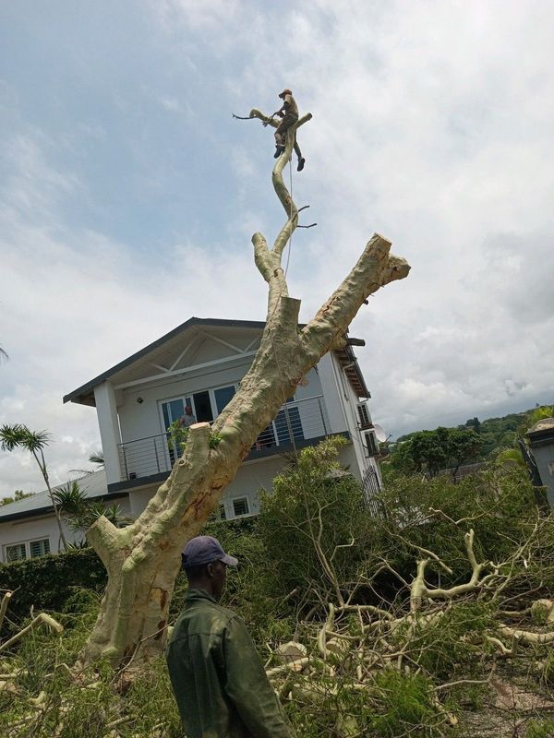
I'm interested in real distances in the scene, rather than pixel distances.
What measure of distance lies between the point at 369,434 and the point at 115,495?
337 inches

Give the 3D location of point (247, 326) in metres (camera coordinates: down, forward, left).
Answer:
(-1.14, 14.86, 0.77)

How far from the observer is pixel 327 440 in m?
11.0

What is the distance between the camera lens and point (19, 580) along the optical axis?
10445mm

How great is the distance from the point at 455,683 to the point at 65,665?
2.69m

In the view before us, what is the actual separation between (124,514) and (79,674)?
38.4ft

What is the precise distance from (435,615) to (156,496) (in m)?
3.04

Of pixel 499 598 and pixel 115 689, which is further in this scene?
pixel 499 598

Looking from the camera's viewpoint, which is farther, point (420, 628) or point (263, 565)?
point (263, 565)

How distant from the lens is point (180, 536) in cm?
575

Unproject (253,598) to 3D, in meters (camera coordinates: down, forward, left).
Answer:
(2.66, 6.48, 0.27)

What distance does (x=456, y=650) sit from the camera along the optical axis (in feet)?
13.9

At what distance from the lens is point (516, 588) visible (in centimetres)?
618

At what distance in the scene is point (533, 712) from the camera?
3.61 metres

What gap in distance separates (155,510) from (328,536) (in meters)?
2.42

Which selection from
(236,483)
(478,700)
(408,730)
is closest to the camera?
(408,730)

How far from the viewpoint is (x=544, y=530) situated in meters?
6.74

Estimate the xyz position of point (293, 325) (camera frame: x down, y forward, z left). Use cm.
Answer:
(-53, 674, -19)

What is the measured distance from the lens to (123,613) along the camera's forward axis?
5379mm

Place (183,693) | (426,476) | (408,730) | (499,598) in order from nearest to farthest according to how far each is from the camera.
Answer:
1. (183,693)
2. (408,730)
3. (499,598)
4. (426,476)

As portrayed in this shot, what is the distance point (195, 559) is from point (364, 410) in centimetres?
1625

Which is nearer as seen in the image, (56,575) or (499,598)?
(499,598)

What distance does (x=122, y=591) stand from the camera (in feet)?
17.9
